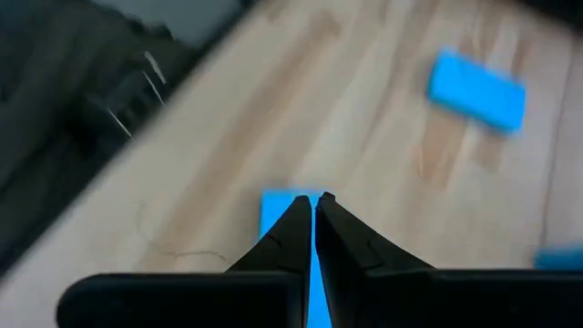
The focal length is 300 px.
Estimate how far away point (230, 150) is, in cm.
27.3
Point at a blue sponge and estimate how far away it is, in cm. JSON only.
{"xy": [480, 94], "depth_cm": 31.9}
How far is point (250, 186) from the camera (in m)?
0.263
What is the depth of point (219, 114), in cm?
28.7
